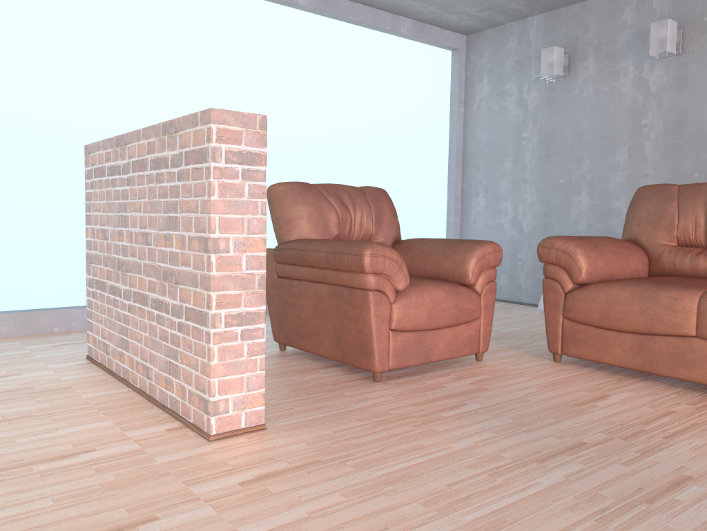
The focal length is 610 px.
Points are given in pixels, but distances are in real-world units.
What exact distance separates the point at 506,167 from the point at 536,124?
46cm

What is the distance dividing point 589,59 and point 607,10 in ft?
1.22

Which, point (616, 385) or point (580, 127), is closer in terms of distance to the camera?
point (616, 385)

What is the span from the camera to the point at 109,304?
109 inches

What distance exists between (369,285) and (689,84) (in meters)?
3.08

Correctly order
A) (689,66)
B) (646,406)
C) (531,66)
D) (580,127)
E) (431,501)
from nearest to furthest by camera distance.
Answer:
(431,501)
(646,406)
(689,66)
(580,127)
(531,66)

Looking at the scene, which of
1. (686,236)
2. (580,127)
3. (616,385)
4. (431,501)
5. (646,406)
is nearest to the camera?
(431,501)

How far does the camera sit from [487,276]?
311 cm

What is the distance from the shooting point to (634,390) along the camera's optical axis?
2676mm

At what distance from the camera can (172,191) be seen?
2155 mm

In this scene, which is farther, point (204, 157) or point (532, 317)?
point (532, 317)

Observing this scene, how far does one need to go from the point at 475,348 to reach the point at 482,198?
286 cm

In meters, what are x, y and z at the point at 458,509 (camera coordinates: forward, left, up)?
(1.54, -0.26, -0.61)

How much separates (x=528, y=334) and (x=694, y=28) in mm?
2422

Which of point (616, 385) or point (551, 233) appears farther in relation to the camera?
point (551, 233)

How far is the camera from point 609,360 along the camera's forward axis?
115 inches

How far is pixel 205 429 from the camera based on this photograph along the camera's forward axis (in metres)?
2.00

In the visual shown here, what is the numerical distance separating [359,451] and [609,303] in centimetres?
159

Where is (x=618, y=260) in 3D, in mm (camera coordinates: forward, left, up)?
(3216, -1391, 27)

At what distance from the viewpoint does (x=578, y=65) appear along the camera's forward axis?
4.89m

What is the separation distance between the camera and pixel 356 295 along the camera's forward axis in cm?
270

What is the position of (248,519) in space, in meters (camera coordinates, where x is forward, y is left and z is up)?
(1.47, 0.25, -0.61)

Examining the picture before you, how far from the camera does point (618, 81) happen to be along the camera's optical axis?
15.2ft
